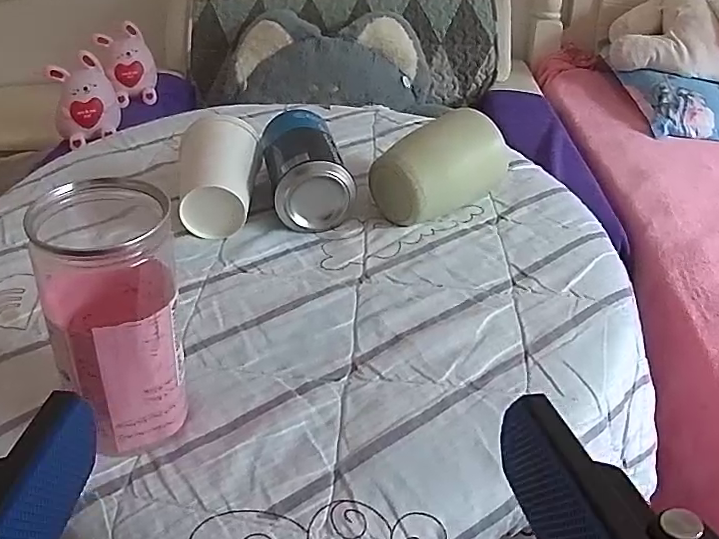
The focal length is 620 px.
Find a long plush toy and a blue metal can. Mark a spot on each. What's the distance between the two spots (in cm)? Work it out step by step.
Long plush toy: at (693, 32), depth ≈ 104.6 cm
Blue metal can: at (309, 181), depth ≈ 46.4 cm
Offset in the image plane ≈ 91.3 cm
Depth offset = 104.6 - 46.4 = 58.2 cm
Distance = √(offset in the image plane² + depth offset²) = √(91.3² + 58.2²) = 108.3 cm
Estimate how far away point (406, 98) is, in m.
1.15
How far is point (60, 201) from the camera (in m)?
0.27
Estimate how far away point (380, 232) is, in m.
0.48
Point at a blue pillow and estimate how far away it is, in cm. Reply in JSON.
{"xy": [676, 104], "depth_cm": 100.9}
